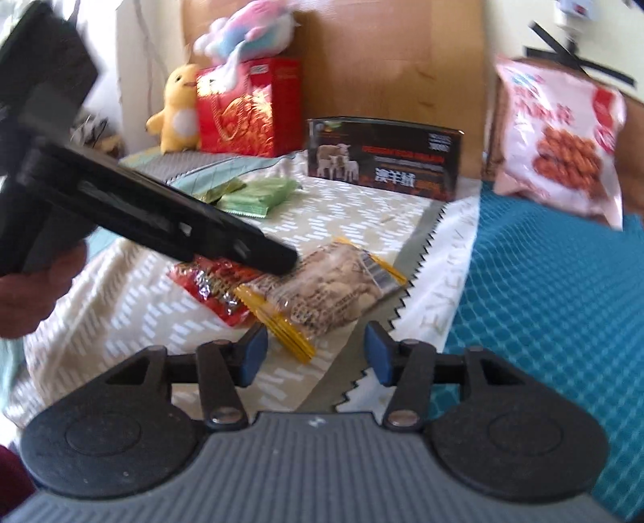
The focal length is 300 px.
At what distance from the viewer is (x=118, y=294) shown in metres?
0.196

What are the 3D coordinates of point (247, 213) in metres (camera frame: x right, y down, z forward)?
(-0.065, -0.044, 0.290)

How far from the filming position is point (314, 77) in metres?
0.519

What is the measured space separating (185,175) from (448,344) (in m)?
0.420

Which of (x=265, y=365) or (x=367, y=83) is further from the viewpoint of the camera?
(x=367, y=83)

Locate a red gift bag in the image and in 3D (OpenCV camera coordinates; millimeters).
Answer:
[250,108], at (-119, -281, 508)

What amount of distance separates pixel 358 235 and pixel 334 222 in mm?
33

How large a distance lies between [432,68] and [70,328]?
57.4 cm

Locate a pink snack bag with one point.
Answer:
(559, 136)

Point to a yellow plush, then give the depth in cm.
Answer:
[179,108], 56.6 cm

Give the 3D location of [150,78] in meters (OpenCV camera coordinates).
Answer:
(-0.506, -0.559, 0.710)

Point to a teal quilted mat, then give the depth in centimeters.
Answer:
[555, 290], 17.2 centimeters

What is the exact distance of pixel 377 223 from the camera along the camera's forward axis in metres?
0.270

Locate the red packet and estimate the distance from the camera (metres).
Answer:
(209, 285), 0.191 metres

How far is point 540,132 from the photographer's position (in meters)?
0.288

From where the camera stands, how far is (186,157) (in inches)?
22.15

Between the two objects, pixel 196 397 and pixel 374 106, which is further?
pixel 374 106

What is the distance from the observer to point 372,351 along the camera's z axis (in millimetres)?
111

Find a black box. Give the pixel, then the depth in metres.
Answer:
[382,157], 0.342 metres

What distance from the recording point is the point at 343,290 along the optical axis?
168 millimetres

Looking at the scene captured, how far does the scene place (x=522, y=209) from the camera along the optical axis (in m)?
0.287

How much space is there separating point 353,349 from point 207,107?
597 millimetres

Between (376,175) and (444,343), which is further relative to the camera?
(376,175)
